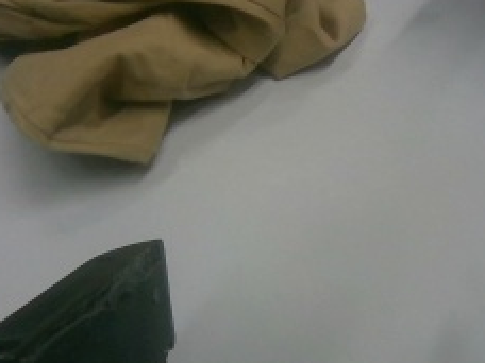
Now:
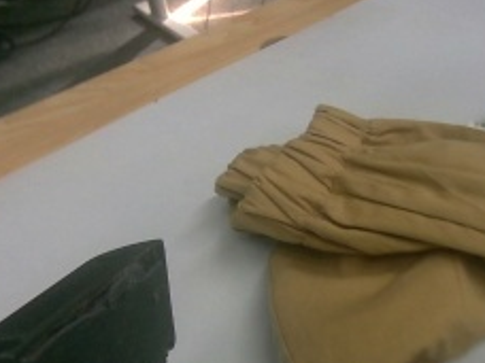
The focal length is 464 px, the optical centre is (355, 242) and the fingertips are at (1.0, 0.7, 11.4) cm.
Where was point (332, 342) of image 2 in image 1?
[41, 70]
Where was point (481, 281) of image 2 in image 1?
[195, 31]
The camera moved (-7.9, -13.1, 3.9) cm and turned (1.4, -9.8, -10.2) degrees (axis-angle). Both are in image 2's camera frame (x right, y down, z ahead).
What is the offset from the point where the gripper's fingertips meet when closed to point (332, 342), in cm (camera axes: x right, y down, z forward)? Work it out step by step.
Same point in image 1: (41, 70)
Lens distortion: small
Corrected for the turn = (41, 70) rotated by (-1.4, 9.8, 10.2) degrees = (177, 56)
Parallax in y = 56 - 342 = -286 px
Pixels from centre = 56 - 242 = -186 px
Depth = (focal length * move down - pixels from centre * move ahead) / parallax = (464 * (-13.1) - (-186) * 3.9) / (-286) = (-6078.4 - (-725.4)) / (-286) = -5353 / (-286) = 18.7 cm
Right of the camera = (x - centre x) * depth / focal length = (332 - 355) * 18.7 / 464 = -0.9 cm
Down from the camera = (y - centre y) * depth / focal length = (342 - 242) * 18.7 / 464 = 4.0 cm
Offset = (right, down, depth) - fingertips = (-0.9, 4.0, 18.7) - (1.0, 0.7, 11.4) = (-1.9, 3.3, 7.3) cm
Between the fingers? no
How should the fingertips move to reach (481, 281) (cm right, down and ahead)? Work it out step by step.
Same point in image 1: (195, 31)
Lens distortion: small
Corrected for the turn = (195, 31) rotated by (-1.4, 9.8, 10.2) degrees = (317, 35)
Parallax in y = 35 - 281 = -246 px
Pixels from centre = 35 - 242 = -207 px
Depth = (focal length * move down - pixels from centre * move ahead) / parallax = (464 * (-13.1) - (-207) * 3.9) / (-246) = (-6078.4 - (-807.3)) / (-246) = -5271.1 / (-246) = 21.4 cm
Right of the camera = (x - centre x) * depth / focal length = (481 - 355) * 21.4 / 464 = 5.8 cm
Down from the camera = (y - centre y) * depth / focal length = (281 - 242) * 21.4 / 464 = 1.8 cm
Offset = (right, down, depth) - fingertips = (5.8, 1.8, 21.4) - (1.0, 0.7, 11.4) = (4.8, 1.1, 10.0) cm
Between the fingers? no
